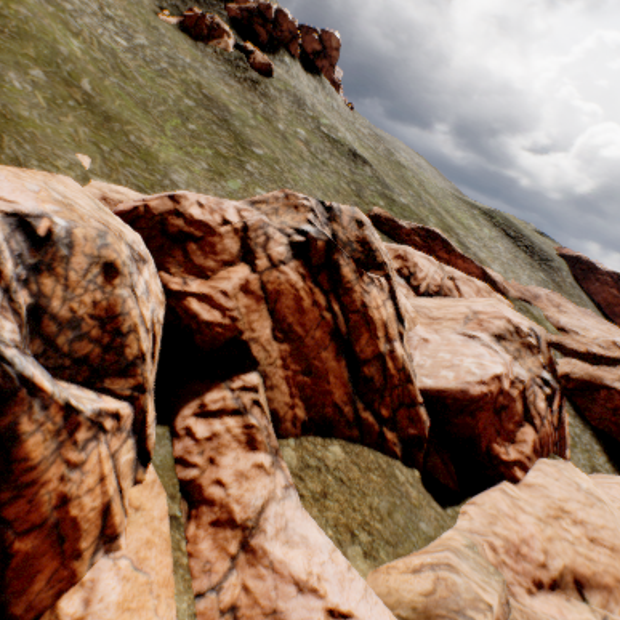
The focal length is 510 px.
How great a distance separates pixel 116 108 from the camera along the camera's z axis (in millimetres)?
31511

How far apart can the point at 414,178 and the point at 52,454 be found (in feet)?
224

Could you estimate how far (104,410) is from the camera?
42.6 feet

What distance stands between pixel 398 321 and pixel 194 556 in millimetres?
15097

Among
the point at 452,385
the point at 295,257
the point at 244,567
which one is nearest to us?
the point at 244,567

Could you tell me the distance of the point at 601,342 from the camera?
53.9 metres

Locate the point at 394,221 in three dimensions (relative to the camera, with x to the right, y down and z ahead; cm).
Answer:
(846, -904, 5003)

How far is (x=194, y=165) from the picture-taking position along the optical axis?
33741mm

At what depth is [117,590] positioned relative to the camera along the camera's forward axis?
13.2 meters

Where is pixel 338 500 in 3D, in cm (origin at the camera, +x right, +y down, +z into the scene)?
(108, 682, 2008)

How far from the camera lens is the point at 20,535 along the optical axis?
11.1 meters

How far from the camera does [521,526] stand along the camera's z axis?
23751 millimetres

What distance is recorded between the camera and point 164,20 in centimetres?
5380

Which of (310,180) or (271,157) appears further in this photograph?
(310,180)

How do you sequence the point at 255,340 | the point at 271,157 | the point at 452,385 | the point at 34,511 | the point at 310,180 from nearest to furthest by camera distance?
the point at 34,511 < the point at 255,340 < the point at 452,385 < the point at 271,157 < the point at 310,180

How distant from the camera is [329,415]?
879 inches

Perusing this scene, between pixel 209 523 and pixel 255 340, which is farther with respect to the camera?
pixel 255 340

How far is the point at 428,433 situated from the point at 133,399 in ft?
54.0

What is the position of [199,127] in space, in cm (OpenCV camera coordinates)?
(-871, -1459, 3889)

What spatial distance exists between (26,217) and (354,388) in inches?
600

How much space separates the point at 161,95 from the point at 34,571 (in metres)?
36.0

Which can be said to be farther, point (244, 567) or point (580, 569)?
point (580, 569)

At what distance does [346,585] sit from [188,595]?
14.5 ft
